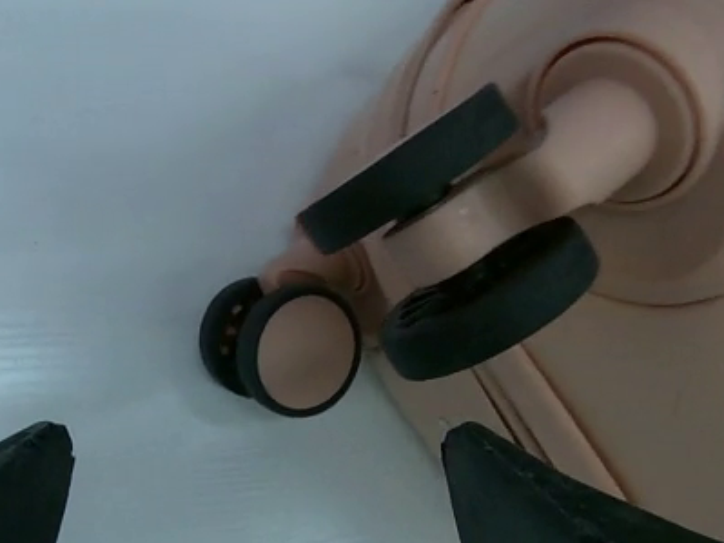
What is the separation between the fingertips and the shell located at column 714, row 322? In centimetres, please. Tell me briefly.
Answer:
That's about 11.4 centimeters.
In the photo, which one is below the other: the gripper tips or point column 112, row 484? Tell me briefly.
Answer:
Point column 112, row 484 appears below the gripper tips in the photo.
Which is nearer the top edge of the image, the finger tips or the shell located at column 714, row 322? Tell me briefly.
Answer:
The shell located at column 714, row 322 is closer to the top edge than the finger tips.
